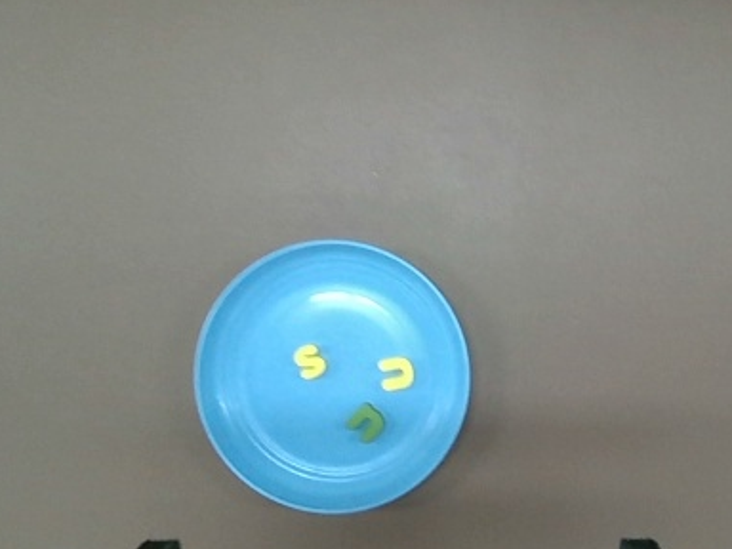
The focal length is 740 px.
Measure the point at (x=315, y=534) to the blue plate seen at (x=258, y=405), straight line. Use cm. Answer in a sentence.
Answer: The Euclidean distance from the point at (x=315, y=534) to the blue plate seen at (x=258, y=405) measures 10.8 cm.
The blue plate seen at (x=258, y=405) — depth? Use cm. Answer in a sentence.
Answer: By my estimate, the blue plate seen at (x=258, y=405) is 56.0 cm from the camera.
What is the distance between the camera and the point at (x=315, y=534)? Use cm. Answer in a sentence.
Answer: Seen from the camera, the point at (x=315, y=534) lies at a depth of 56.5 cm.
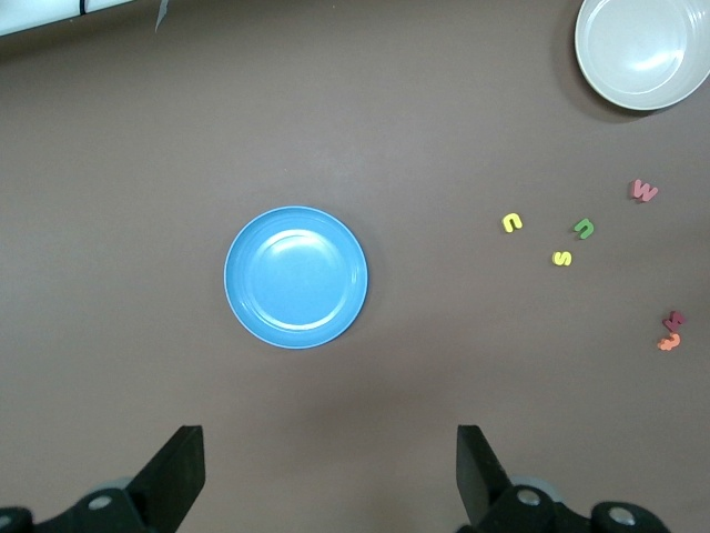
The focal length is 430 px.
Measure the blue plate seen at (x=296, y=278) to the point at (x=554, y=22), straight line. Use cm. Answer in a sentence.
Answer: The Euclidean distance from the blue plate seen at (x=296, y=278) to the point at (x=554, y=22) measures 50.5 cm.
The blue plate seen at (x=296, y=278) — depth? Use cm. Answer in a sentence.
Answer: By my estimate, the blue plate seen at (x=296, y=278) is 61.0 cm from the camera.
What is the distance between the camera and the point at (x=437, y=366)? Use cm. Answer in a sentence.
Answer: Seen from the camera, the point at (x=437, y=366) lies at a depth of 62.9 cm.
